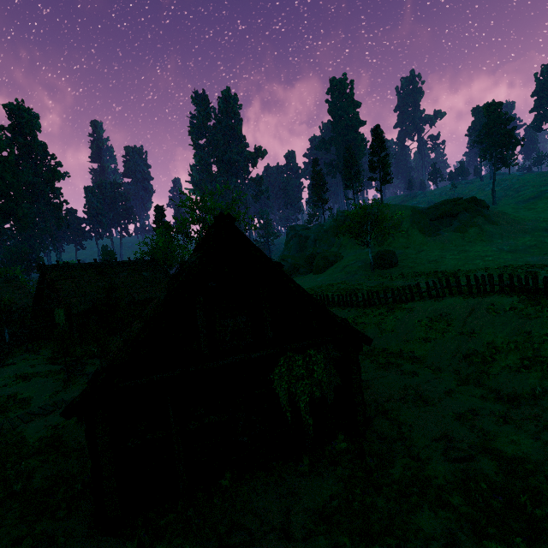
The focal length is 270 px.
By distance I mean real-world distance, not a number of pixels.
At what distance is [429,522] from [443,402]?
5737 millimetres

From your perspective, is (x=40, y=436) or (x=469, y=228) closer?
(x=40, y=436)

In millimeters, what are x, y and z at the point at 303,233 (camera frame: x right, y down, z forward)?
(7331, -10094, 68000)

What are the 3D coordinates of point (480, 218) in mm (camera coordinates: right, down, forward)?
(34881, -9316, 46219)

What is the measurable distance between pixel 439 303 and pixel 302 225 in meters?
56.6

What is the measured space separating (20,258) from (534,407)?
96.6 m

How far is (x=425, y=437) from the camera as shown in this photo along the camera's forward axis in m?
9.20

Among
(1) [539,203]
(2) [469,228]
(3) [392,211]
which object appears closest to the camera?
(2) [469,228]

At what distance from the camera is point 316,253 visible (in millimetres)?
54750

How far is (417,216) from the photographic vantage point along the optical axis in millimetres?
50656

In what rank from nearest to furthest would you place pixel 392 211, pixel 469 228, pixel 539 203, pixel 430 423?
pixel 430 423
pixel 469 228
pixel 392 211
pixel 539 203

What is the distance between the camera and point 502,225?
4459cm

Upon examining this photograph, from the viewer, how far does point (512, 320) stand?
1327cm

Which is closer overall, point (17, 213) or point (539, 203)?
point (539, 203)

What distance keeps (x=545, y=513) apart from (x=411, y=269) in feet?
111

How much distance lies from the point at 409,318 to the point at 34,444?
20.1m

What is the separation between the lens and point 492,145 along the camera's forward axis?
216ft

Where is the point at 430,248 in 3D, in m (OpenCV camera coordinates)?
(25.13, -4.06, 44.06)

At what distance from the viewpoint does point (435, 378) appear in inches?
519

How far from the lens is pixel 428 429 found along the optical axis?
9570 mm

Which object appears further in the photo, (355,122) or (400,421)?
(355,122)

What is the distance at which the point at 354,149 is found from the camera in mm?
79812

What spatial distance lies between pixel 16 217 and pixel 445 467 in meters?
92.5
